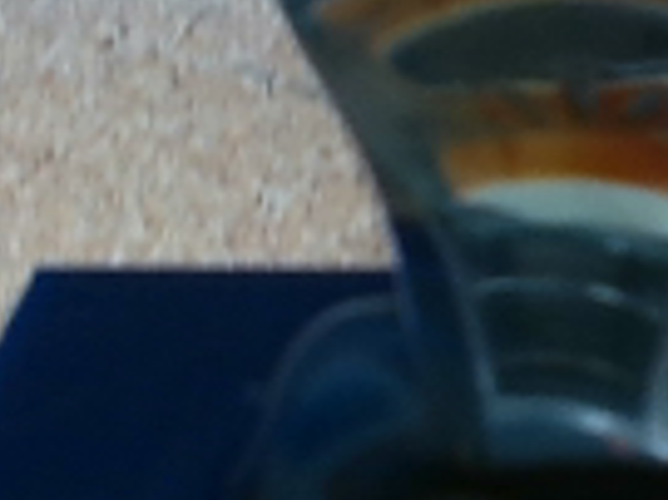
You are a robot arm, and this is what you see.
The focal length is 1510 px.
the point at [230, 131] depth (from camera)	0.175 metres
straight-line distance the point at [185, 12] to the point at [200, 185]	0.020 metres
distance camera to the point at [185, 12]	0.172 metres
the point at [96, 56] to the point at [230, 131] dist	0.018 metres
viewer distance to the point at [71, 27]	0.176 metres
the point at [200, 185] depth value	0.178 metres
